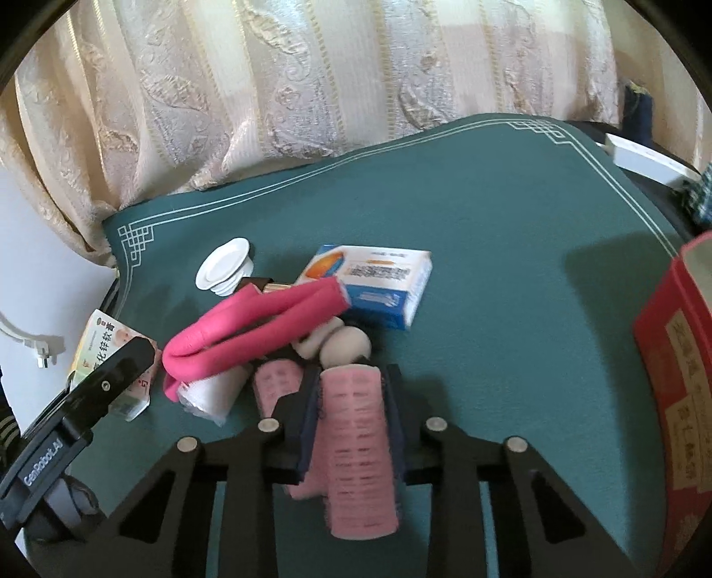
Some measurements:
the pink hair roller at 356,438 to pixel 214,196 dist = 0.43 meters.
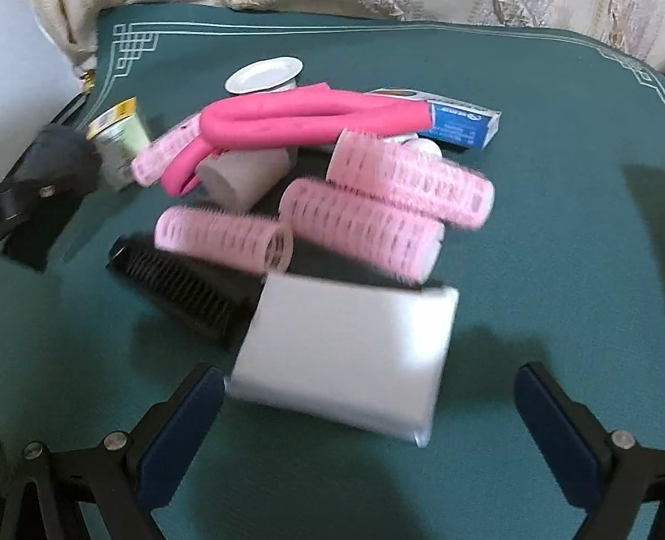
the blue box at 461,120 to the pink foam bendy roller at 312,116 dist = 0.08 meters.
